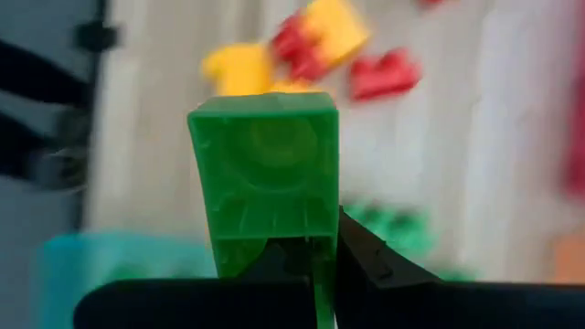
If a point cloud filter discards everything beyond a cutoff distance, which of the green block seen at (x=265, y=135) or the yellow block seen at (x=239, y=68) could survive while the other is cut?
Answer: the green block
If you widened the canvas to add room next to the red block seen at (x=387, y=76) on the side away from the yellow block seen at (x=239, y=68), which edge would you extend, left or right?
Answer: right
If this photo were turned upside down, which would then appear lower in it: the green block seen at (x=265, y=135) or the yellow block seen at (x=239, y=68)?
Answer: the yellow block
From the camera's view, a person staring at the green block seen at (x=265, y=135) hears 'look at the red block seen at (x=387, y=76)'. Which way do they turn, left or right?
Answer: right
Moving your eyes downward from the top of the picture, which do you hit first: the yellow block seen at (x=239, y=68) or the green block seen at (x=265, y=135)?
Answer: the yellow block
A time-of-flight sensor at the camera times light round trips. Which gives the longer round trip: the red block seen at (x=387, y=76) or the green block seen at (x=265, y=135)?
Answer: the red block
